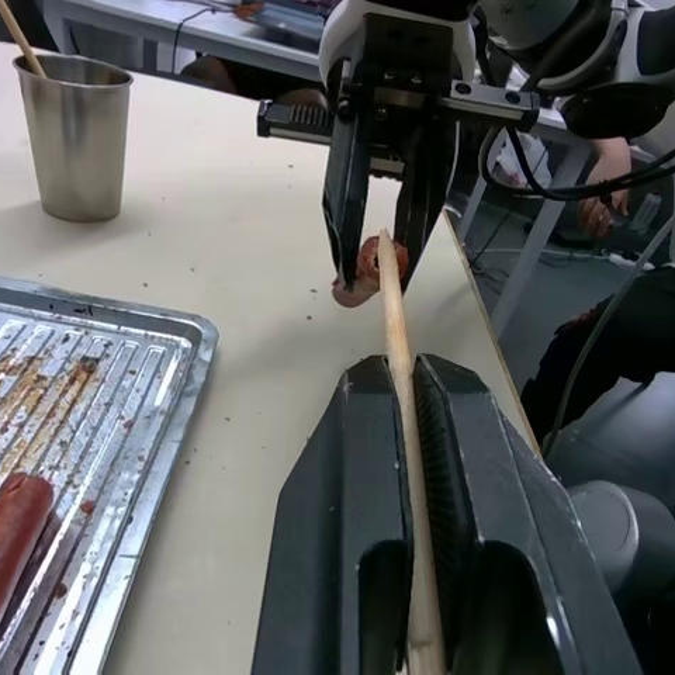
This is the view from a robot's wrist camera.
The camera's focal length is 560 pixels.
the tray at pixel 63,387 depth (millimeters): 233
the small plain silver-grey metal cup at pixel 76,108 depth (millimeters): 313
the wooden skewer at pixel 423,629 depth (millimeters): 67
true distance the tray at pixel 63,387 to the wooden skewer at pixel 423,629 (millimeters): 212
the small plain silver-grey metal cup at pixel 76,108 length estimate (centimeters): 10.1
